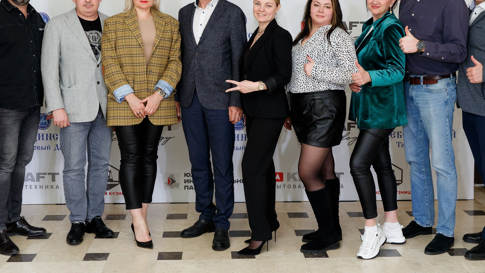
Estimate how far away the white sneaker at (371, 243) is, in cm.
412.4
